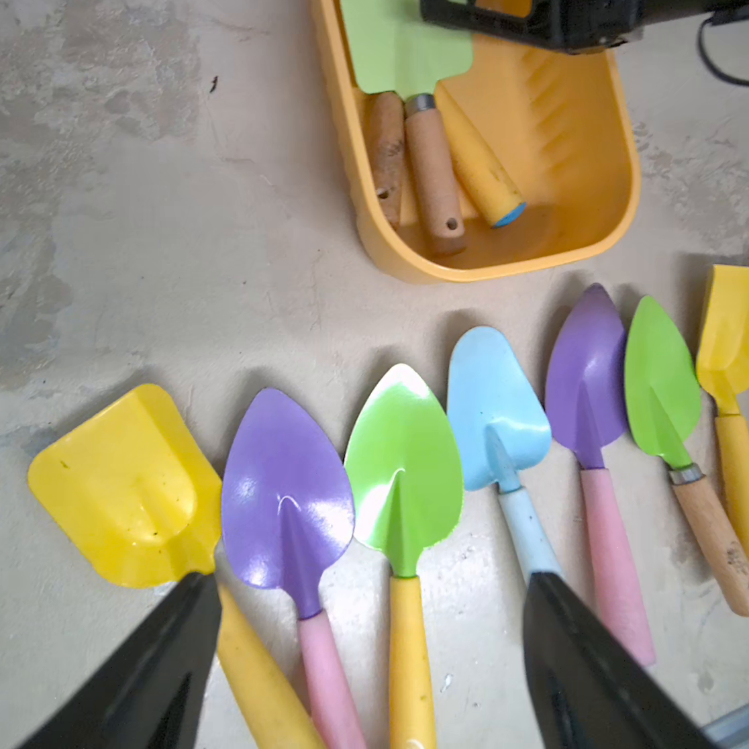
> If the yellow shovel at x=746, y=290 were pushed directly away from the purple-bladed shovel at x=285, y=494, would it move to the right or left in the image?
right
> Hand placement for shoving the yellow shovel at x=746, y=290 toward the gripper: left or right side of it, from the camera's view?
right
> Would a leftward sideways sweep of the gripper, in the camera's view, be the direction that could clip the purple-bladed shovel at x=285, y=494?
yes
